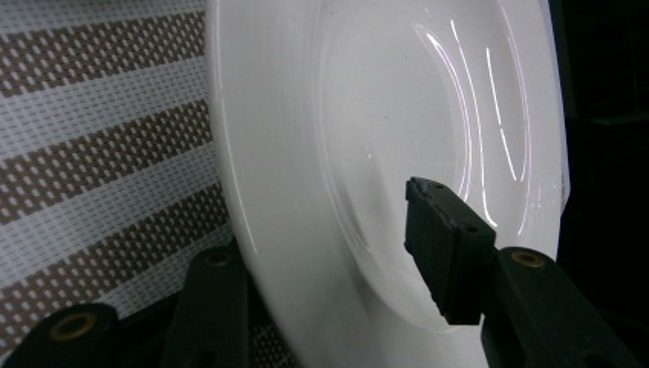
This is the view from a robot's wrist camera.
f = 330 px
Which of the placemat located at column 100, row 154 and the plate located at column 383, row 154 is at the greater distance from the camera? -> The plate.
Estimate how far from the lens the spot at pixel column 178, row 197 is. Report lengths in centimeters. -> 8.6 centimeters.
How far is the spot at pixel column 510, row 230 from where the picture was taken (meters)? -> 0.168 meters.
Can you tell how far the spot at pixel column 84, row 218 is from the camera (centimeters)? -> 7.2 centimeters.
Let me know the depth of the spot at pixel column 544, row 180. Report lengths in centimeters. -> 18.1 centimeters.
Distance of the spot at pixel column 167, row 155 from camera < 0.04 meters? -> Nope.
